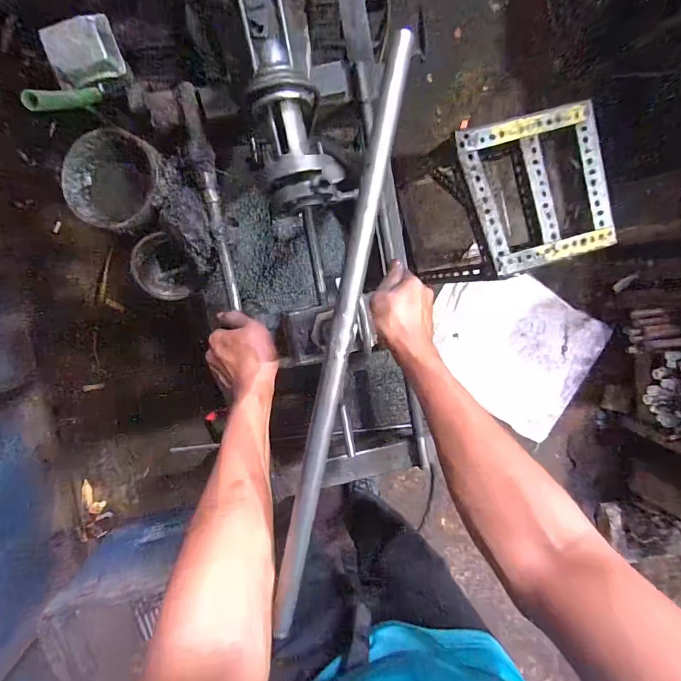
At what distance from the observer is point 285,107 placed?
1.396ft

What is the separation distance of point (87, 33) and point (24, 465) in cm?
107.3

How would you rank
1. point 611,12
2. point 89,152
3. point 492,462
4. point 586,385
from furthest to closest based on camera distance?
point 586,385
point 611,12
point 89,152
point 492,462

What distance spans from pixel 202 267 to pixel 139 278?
3.33 inches

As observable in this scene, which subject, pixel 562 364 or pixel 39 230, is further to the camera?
pixel 562 364

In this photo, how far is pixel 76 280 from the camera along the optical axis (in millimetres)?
1131

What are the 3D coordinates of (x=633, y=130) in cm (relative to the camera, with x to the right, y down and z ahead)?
(77.6, -55.7, 105.0)

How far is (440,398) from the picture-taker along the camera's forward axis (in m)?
0.39

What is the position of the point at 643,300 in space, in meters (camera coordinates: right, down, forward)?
(0.904, -0.120, 1.183)

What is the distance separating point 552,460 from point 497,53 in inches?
51.05

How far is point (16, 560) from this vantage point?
3.397ft

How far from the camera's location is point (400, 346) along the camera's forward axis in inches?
17.36

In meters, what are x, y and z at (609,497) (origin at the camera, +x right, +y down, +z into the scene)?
(0.902, 0.527, 1.327)

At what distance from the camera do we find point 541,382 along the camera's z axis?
1319 millimetres

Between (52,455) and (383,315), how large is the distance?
1163 millimetres

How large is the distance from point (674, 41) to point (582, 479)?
127.8 cm

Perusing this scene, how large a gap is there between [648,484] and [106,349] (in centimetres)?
169.4

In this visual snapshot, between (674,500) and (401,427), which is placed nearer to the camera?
(401,427)

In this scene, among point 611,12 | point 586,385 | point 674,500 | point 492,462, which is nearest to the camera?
point 492,462

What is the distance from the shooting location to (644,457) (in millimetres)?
1204

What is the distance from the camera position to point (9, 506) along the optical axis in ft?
3.41

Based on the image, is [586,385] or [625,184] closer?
[625,184]

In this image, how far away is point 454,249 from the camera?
3.827 ft
